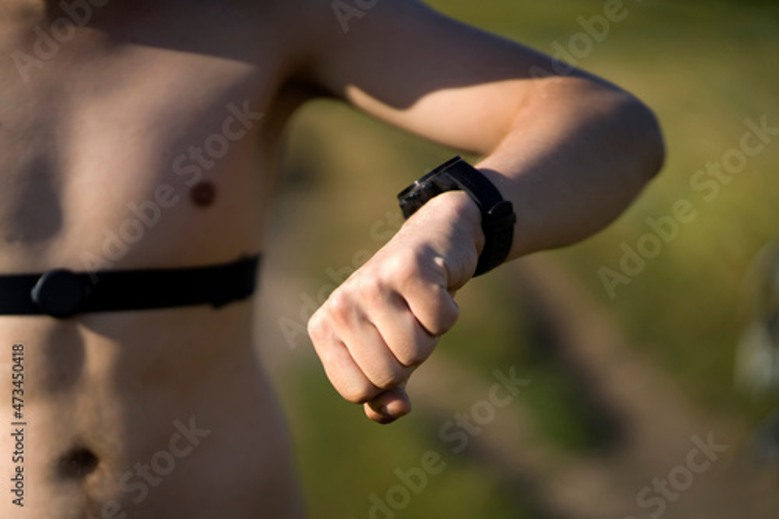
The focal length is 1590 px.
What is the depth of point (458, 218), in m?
0.909
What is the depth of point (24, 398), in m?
1.092
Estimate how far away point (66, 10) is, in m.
1.111
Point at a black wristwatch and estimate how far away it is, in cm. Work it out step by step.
Location: (485, 203)
Opposite edges: (427, 173), (510, 240)
Span in the image = √((510 − 427)² + (240 − 173)²) = 107 px
Real span ≈ 6.3 cm
Distance from the camera = focal length × real span / span in the image = 1590 × 6.3 / 107 = 93.6 cm
